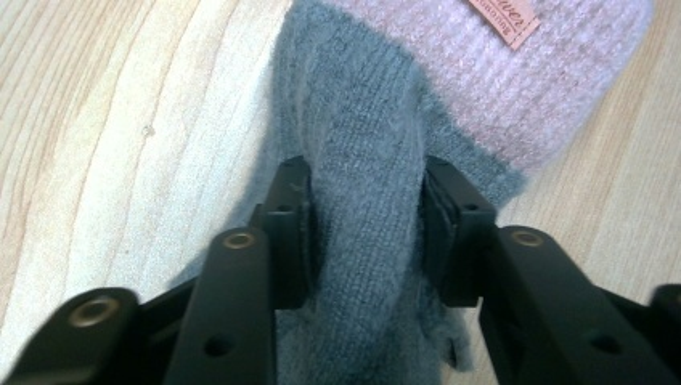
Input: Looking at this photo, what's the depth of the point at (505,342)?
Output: 2.6 in
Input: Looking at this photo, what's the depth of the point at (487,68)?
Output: 3.7 in
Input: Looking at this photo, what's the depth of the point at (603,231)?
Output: 4.5 in
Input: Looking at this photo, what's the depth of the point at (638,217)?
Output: 4.6 in
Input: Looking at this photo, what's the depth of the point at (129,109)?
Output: 4.7 in
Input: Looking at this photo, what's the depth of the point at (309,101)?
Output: 3.7 in
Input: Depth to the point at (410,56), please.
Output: 3.7 in
